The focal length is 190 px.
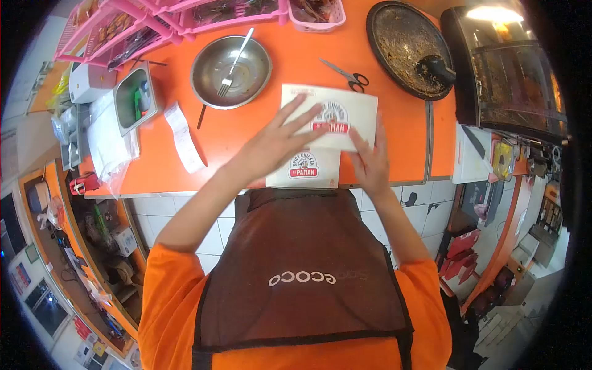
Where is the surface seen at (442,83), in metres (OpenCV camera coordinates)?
(0.549, -0.353, 0.415)

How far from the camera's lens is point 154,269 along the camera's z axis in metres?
0.240

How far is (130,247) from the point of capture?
1.363 metres

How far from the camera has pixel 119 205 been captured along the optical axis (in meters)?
1.381

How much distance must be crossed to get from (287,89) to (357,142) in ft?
0.518

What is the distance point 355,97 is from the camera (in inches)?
11.96

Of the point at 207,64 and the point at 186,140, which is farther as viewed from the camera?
the point at 186,140

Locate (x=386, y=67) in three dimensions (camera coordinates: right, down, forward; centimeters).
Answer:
(28.3, -32.6, 39.8)

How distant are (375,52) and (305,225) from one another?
503 mm

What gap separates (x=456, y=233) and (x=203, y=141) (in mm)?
3009

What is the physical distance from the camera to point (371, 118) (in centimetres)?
31.5

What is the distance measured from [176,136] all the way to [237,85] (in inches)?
8.90

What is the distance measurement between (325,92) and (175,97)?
441mm

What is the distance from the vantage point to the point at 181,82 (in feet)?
1.471

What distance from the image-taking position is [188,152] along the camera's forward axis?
479mm

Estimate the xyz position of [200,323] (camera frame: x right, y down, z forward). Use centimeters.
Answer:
(-9.9, 16.2, 15.9)

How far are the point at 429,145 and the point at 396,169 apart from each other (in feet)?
0.579

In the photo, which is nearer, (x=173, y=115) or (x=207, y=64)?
(x=207, y=64)

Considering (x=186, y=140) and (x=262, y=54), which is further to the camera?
(x=186, y=140)

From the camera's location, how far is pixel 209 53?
1.244ft

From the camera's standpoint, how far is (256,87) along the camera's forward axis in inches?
17.98
